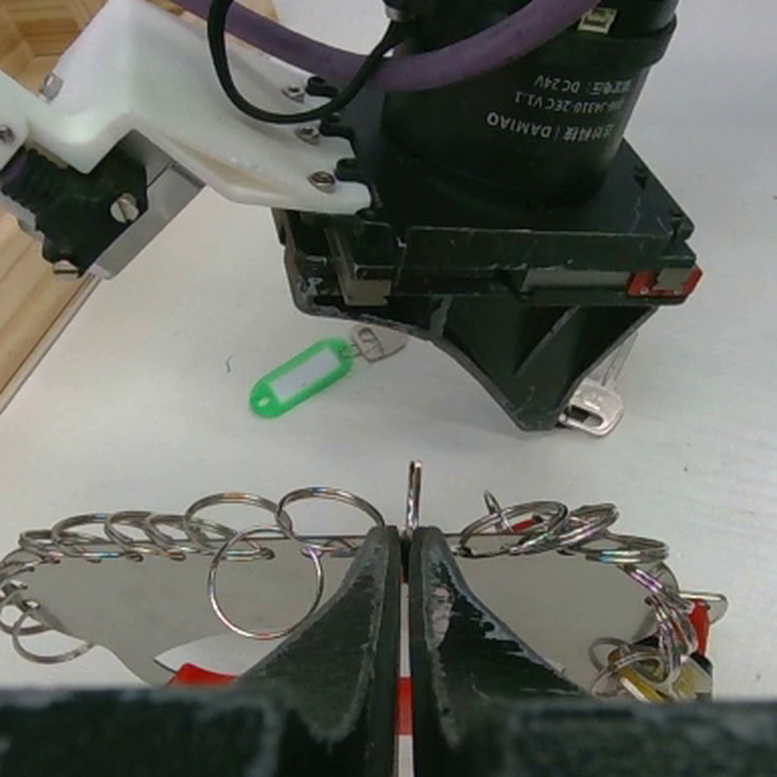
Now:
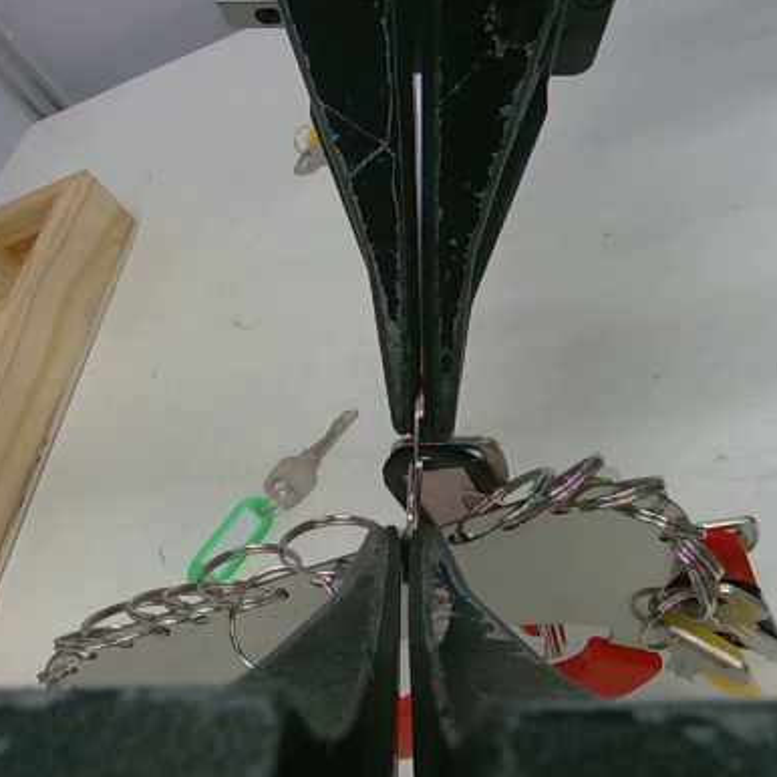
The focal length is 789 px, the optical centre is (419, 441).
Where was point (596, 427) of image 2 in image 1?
[708, 381]
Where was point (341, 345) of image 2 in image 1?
hidden
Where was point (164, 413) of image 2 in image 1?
[264, 229]
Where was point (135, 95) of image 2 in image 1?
out of view
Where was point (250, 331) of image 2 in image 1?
hidden
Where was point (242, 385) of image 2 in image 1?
hidden
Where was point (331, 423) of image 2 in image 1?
hidden
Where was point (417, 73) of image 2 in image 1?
moved
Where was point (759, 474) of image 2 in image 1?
out of view
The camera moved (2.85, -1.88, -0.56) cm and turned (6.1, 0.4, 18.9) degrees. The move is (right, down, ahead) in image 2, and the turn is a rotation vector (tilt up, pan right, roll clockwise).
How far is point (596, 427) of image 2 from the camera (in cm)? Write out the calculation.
Match in image 1: (708, 381)
Lens distortion: small
With the camera's turn undone = (708, 381) rotated by (-6.1, -0.4, -18.9) degrees = (678, 375)
Parallax in x = 678 - 596 = 82 px
Pixels from centre = 678 - 419 = 259 px
Depth = (focal length * move right - pixels from centre * move ahead) / parallax = (789 * 2.85 - 259 * (-0.56)) / 82 = (2248.65 - (-145.04)) / 82 = 2393.69 / 82 = 29.2 cm
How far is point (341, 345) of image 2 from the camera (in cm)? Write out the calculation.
Match in image 1: hidden, so can't triangulate
Estimated depth: about 37.8 cm
